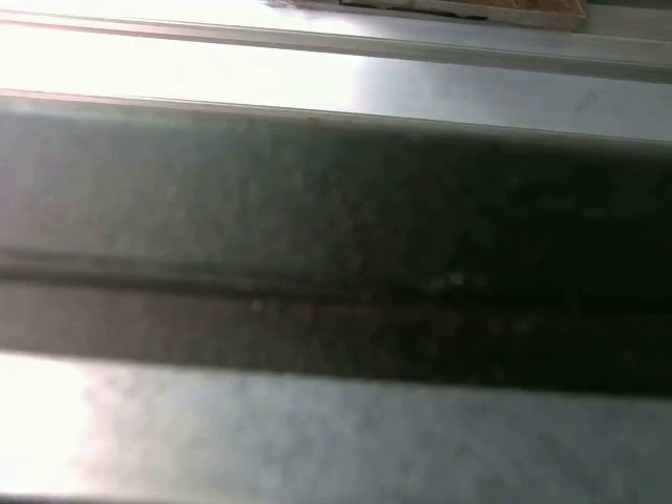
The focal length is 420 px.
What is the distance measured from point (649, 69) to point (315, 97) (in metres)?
0.167

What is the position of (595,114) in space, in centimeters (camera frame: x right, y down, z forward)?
(12.8, -6.9, 20.2)

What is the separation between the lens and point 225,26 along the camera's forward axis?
202mm

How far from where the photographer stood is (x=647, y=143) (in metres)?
0.202

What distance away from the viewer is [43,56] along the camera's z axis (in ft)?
0.652

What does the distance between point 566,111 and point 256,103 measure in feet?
0.493

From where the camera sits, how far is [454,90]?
0.202 m

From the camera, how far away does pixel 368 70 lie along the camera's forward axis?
202mm

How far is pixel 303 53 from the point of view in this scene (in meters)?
0.202

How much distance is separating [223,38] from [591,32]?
183mm

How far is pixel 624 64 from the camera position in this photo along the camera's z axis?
205 millimetres

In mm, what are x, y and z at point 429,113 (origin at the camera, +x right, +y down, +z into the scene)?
(46, -69, 200)

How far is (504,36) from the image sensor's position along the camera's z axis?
0.205m

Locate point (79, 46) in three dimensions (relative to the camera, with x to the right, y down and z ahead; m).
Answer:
(-0.123, -0.102, 0.200)

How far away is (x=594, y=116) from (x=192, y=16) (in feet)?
0.666

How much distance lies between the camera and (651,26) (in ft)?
0.682

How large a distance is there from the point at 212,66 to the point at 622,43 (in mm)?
203

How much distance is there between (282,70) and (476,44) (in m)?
0.096
